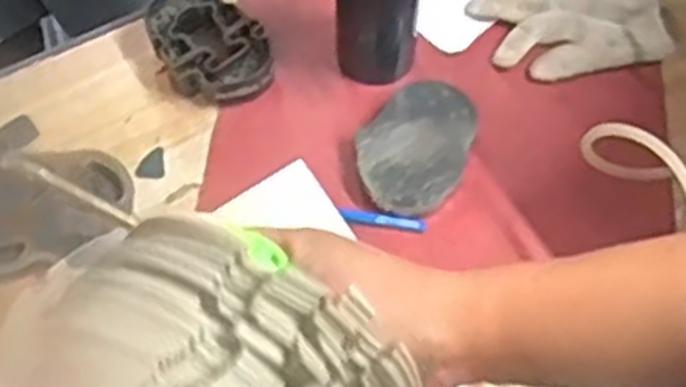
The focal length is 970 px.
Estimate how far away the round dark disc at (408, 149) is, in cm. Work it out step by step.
Edge pixels: (416, 81), (415, 218)
Physical span ≈ 11.9 cm
Apparent span = √((416 − 415)² + (218 − 81)²) = 137 px
Distance = focal length × physical span / apparent span = 970 × 11.9 / 137 = 84.3 cm
